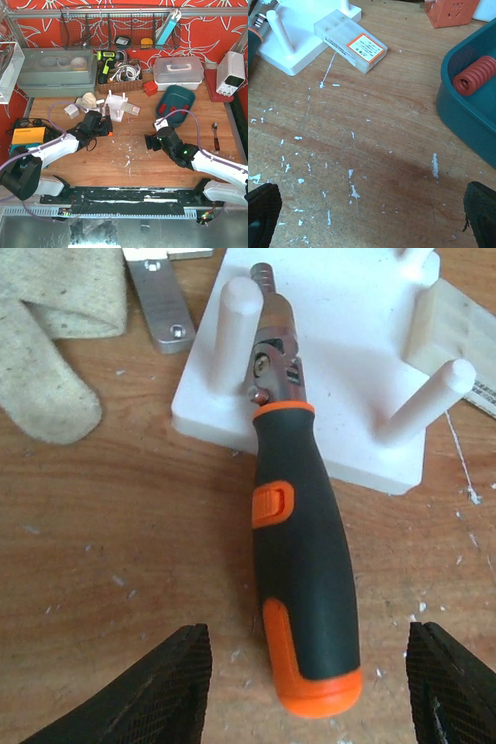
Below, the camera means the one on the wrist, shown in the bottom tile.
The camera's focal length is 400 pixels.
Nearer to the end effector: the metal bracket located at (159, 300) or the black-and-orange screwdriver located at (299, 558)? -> The black-and-orange screwdriver
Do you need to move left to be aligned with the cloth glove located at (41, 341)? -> Yes
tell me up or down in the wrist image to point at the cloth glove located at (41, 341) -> Up
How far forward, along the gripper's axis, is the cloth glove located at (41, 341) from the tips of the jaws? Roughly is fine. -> Approx. 101mm
